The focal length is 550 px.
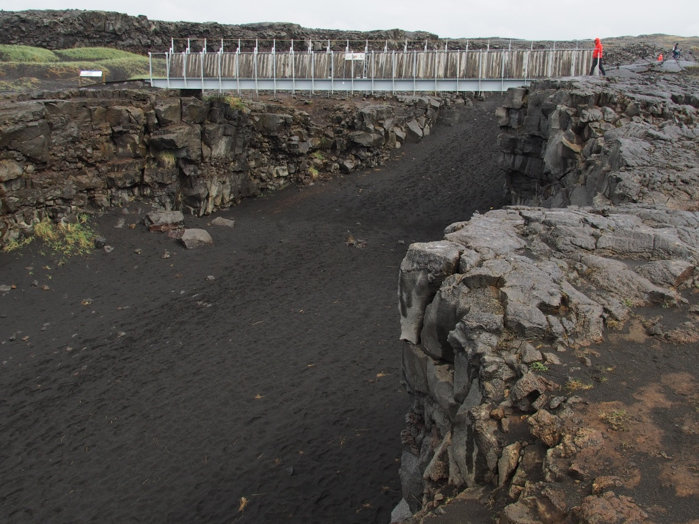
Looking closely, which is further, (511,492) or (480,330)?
(480,330)

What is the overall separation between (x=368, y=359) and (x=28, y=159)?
46.9ft

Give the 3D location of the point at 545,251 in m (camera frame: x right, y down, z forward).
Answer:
(3.10, -0.17, 8.70)

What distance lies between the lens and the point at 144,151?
23.5 metres

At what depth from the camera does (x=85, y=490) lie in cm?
1061

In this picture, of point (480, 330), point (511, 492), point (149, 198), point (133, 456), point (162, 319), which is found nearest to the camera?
point (511, 492)

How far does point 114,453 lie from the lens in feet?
37.8

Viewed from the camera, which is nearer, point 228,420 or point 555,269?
point 555,269

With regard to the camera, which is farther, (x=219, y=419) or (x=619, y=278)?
(x=219, y=419)

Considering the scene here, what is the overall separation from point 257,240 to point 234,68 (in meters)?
9.66

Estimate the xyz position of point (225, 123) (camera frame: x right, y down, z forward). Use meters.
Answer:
(-5.80, -6.53, 26.03)

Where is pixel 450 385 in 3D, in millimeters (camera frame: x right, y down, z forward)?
(1384, 1680, 7577)

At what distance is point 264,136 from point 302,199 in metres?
3.83

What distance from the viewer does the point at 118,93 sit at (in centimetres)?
2390

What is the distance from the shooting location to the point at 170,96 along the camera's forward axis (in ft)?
82.7

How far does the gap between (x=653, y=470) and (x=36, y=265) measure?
743 inches

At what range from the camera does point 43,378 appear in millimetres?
13865

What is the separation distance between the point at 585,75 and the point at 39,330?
2329 centimetres

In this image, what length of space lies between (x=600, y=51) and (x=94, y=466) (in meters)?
24.2

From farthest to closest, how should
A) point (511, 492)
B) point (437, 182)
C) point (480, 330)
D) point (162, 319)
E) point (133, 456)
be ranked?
point (437, 182) → point (162, 319) → point (133, 456) → point (480, 330) → point (511, 492)

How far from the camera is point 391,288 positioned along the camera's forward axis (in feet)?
61.5

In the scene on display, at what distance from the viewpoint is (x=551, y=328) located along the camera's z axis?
22.7 feet

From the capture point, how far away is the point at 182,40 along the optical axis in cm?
4238
